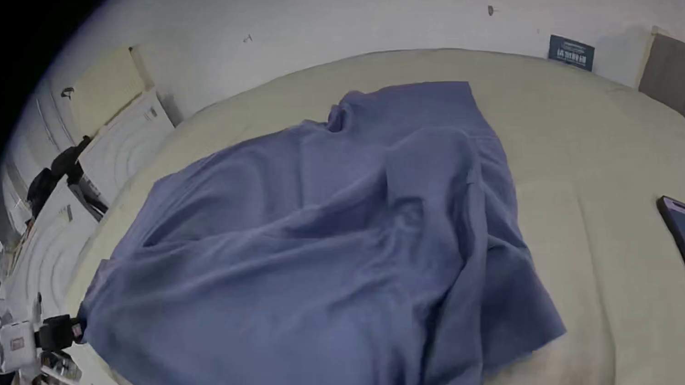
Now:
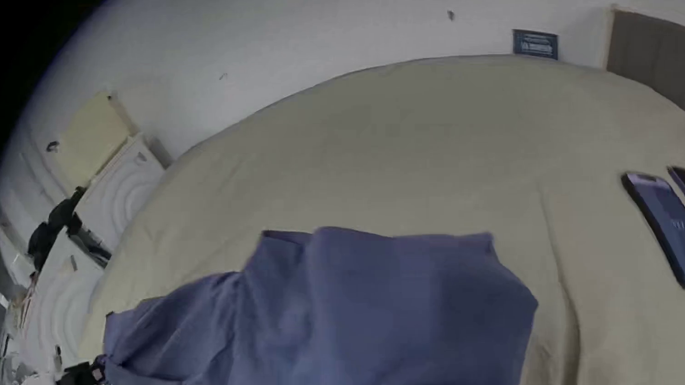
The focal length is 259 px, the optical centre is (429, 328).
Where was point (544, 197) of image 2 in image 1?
[584, 210]
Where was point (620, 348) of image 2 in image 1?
[649, 384]
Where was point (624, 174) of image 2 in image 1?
[660, 198]
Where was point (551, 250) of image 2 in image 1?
[591, 270]
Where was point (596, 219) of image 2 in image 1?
[634, 242]
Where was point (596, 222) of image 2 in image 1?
[634, 245]
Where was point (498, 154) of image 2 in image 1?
[536, 155]
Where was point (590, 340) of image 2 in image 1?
[623, 374]
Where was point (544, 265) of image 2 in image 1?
[584, 284]
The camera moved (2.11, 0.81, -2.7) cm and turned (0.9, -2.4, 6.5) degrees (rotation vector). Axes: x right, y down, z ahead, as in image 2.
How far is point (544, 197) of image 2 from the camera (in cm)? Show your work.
In image 1: (584, 210)
Lens distortion: too large to triangulate
Depth ≈ 19.9 cm
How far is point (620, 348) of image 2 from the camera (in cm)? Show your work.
In image 1: (649, 384)
Lens distortion: too large to triangulate
Depth ≈ 14.9 cm
